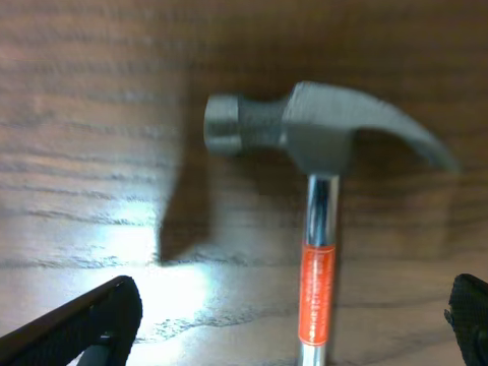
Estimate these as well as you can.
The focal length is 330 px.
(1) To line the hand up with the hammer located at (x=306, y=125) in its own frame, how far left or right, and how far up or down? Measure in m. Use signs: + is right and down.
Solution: (0.005, -0.049)
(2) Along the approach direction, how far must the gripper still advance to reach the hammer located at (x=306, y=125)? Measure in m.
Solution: 0.010
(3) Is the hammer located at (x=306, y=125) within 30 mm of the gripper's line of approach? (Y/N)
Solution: N
